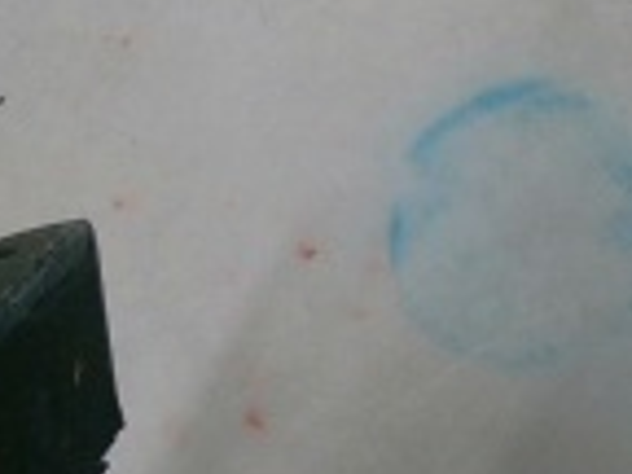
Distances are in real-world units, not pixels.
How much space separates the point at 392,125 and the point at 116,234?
54 mm

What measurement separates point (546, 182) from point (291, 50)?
57 mm

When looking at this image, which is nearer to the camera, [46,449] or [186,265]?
[46,449]

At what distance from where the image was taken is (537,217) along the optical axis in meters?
0.145

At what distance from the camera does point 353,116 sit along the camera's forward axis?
16.8cm

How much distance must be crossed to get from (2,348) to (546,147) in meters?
0.094

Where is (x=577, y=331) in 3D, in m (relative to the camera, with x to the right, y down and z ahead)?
(0.038, 0.014, 0.135)

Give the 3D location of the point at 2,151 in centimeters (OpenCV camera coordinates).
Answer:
(-6.2, -1.6, 19.9)

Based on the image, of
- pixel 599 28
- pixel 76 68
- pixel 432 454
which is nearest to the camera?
pixel 432 454

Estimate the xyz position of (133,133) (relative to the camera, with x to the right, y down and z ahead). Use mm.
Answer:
(-34, -19, 187)

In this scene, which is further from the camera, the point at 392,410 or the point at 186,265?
the point at 186,265

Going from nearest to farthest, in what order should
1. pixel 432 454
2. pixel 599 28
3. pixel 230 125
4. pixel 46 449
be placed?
pixel 46 449 < pixel 432 454 < pixel 599 28 < pixel 230 125

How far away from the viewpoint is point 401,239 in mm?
153

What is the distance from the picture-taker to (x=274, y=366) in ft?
0.499

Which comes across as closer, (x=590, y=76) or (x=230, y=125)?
(x=590, y=76)

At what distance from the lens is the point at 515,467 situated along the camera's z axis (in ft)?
0.424

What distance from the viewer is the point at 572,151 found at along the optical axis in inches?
5.84

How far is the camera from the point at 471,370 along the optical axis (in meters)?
0.138

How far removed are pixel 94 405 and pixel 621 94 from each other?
9.3cm

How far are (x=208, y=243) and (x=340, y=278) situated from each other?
1.05 inches

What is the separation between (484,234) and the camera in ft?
0.485

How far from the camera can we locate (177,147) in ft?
0.593
